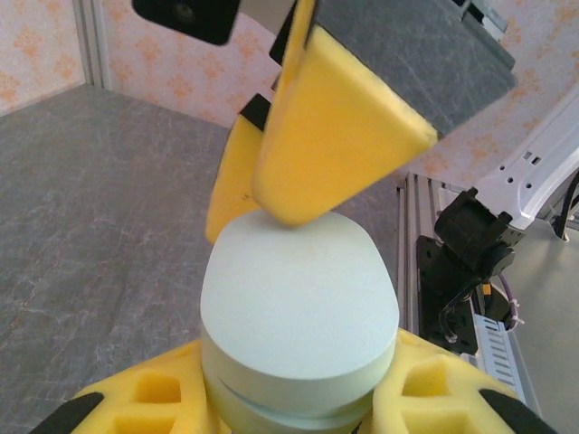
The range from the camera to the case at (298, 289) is seven centimetres.
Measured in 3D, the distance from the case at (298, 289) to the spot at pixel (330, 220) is three centimetres.
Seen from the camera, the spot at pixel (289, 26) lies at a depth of fourteen centimetres.
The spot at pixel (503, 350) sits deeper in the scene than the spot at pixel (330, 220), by thirty-five centimetres.
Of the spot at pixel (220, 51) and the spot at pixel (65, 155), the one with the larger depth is the spot at pixel (220, 51).
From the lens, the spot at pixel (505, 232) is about thirty-eight centimetres away.
